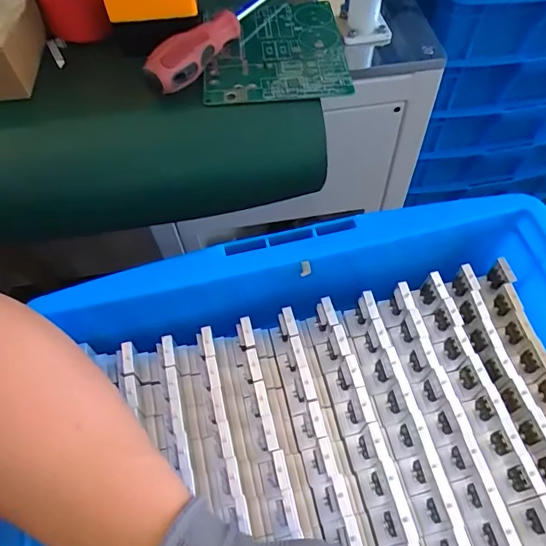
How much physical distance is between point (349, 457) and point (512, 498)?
118 mm

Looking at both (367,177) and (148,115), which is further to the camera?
(367,177)

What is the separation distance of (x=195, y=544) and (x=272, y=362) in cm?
18.5

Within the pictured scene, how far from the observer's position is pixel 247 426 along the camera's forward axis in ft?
1.258

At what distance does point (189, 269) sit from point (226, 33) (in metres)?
0.208

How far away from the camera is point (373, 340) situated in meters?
0.378

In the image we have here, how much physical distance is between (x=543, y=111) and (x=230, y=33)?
2.463 feet

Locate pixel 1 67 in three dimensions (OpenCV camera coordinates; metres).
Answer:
(-0.201, -0.153, 0.358)

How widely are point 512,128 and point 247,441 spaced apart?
84.5cm

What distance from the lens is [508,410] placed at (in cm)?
34.9

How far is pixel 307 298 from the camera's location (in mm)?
394

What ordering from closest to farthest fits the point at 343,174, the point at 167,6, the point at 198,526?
1. the point at 198,526
2. the point at 167,6
3. the point at 343,174

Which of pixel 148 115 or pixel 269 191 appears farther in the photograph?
pixel 269 191

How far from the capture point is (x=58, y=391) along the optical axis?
26.8cm

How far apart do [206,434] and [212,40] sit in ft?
1.044

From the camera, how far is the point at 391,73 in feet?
1.867

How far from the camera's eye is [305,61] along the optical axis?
401mm

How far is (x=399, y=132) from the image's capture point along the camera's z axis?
0.661m

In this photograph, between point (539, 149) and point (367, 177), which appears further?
point (539, 149)

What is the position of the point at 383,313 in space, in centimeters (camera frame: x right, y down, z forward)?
(9.7, 3.6, 42.1)

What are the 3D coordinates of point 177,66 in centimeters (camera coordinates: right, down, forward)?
(-7.3, -16.0, 36.6)

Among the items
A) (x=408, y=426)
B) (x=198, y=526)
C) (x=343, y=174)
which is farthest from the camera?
(x=343, y=174)

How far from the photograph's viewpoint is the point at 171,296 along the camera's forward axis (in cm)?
37.2
